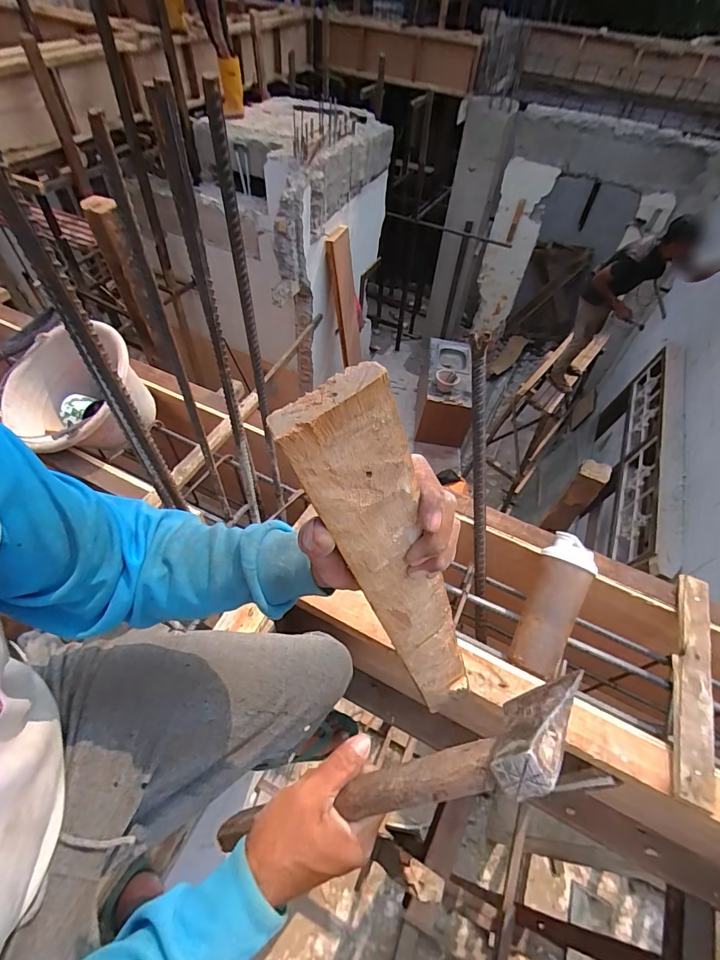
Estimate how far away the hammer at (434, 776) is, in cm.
30.6
